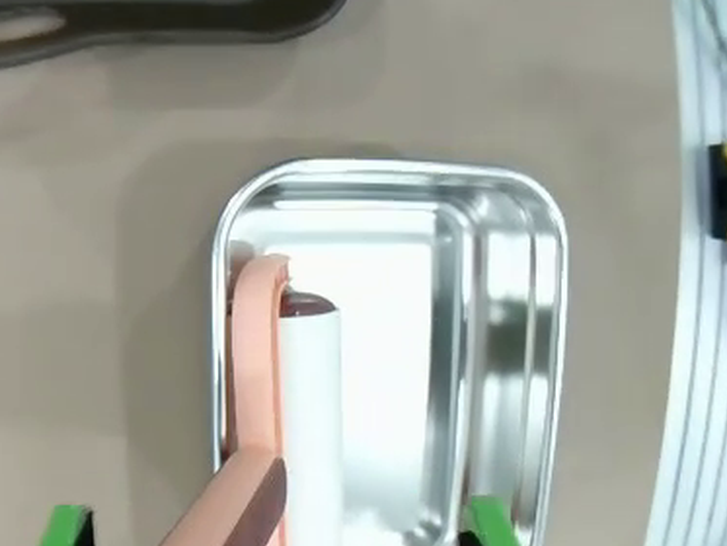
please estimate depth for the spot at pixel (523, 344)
27.2 cm
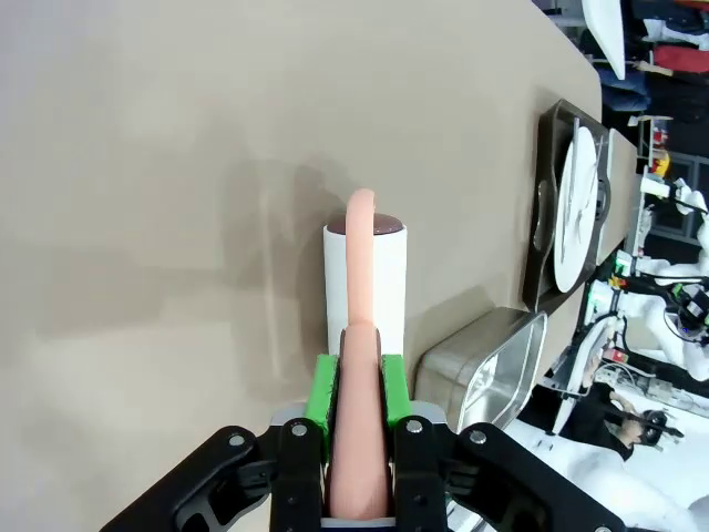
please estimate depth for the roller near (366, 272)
17.5 cm
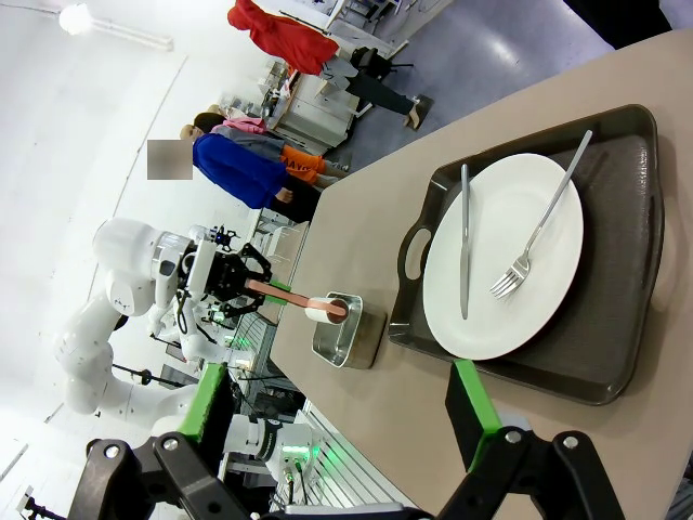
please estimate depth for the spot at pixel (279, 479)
102.8 cm
